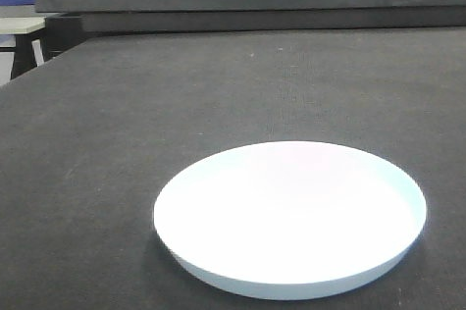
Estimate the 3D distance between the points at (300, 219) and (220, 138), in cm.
18.3
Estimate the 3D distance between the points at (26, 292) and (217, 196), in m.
0.140
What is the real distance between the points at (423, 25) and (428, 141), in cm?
61.0
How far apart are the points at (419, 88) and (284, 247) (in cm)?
39.1
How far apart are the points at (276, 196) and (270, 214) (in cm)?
2.8
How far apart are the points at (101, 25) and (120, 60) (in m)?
0.259
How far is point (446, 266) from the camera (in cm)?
29.9
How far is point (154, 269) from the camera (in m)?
0.300
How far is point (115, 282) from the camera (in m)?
0.289
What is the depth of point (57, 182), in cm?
40.7
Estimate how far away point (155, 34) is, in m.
1.011
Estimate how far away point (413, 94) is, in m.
0.612
